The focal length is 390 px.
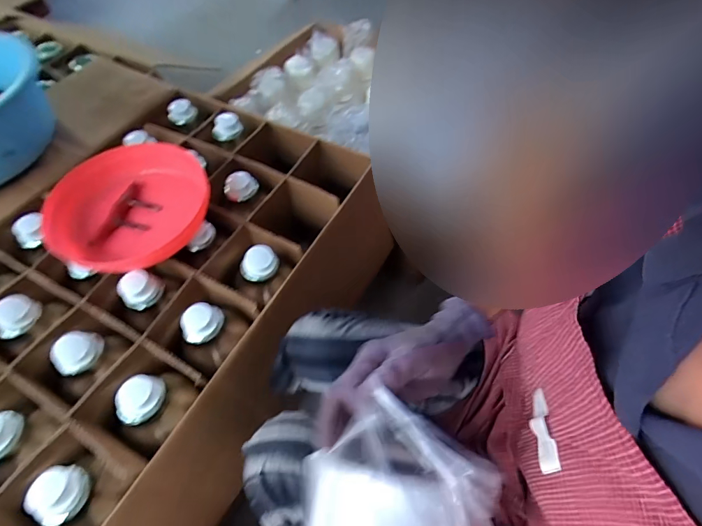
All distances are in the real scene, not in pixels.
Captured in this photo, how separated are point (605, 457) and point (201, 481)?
490 mm

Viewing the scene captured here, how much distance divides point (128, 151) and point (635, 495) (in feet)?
2.427

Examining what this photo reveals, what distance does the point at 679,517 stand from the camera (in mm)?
194

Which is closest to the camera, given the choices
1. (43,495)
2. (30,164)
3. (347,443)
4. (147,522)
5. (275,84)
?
(347,443)

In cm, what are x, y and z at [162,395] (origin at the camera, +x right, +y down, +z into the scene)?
(-23.5, 16.6, 49.0)

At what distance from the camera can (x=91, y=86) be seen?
81.8 centimetres

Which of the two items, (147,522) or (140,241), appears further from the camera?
(140,241)

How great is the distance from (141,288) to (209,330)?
115 millimetres

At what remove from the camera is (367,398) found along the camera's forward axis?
1.051ft

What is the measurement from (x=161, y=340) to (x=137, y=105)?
0.569 m

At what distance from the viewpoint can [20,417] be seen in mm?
476

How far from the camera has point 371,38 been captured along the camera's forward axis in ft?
4.063

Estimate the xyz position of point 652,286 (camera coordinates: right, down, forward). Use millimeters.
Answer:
(164, 13, 215)

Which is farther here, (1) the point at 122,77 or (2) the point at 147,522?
(1) the point at 122,77

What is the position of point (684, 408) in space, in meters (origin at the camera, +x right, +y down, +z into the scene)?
(0.164, 0.072, 0.194)

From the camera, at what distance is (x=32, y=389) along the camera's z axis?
490 millimetres

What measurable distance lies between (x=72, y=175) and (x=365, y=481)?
612 millimetres

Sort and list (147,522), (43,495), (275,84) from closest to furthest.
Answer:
(43,495) → (147,522) → (275,84)

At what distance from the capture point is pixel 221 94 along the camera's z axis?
1115mm

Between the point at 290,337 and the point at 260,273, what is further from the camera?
the point at 260,273

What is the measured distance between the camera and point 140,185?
25.42 inches

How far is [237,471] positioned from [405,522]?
0.400 m

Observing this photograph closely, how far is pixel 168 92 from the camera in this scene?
0.822 meters
